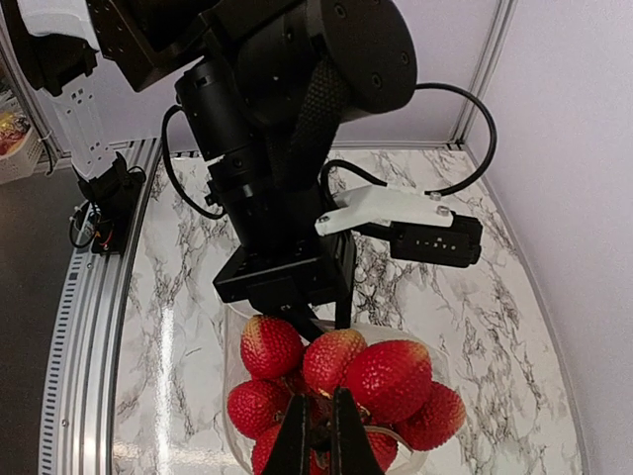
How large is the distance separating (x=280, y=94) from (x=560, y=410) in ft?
1.973

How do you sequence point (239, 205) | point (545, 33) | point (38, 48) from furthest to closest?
point (545, 33), point (38, 48), point (239, 205)

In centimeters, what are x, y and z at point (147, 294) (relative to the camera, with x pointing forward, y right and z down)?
(50.1, -25.8, 9.6)

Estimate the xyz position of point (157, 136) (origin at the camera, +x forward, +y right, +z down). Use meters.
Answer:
(0.736, -0.359, -0.235)

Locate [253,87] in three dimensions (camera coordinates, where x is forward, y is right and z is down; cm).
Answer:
(12.5, -2.2, -5.8)

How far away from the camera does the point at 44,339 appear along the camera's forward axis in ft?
1.421

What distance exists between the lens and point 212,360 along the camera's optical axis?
1.465 feet

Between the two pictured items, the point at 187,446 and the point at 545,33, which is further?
the point at 545,33

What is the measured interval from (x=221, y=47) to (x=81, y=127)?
36.7 cm

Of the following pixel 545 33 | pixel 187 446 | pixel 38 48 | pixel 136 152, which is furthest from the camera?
pixel 136 152

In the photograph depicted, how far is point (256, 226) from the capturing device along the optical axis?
0.179 m

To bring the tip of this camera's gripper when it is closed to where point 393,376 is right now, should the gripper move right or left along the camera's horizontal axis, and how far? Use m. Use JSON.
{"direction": "right", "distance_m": 0.031}

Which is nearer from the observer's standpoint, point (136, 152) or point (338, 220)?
point (338, 220)

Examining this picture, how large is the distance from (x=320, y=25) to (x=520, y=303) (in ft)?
1.923

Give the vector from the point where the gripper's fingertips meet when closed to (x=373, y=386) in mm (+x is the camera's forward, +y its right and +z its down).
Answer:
(26, 24, 6)

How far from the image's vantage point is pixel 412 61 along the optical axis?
0.127 m

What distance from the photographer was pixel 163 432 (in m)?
0.380

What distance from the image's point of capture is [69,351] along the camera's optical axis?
42.9 cm

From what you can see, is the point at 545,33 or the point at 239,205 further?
the point at 545,33

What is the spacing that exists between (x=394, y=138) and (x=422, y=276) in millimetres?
401

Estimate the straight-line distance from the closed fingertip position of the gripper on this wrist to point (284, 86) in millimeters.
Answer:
109

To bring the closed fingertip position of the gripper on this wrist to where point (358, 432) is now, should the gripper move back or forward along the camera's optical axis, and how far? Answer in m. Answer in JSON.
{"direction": "back", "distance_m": 0.023}

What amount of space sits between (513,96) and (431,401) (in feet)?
2.205

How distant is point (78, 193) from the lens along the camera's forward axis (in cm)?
62.2

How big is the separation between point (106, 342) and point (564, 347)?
0.758 metres

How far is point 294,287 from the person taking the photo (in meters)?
0.165

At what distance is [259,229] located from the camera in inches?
7.06
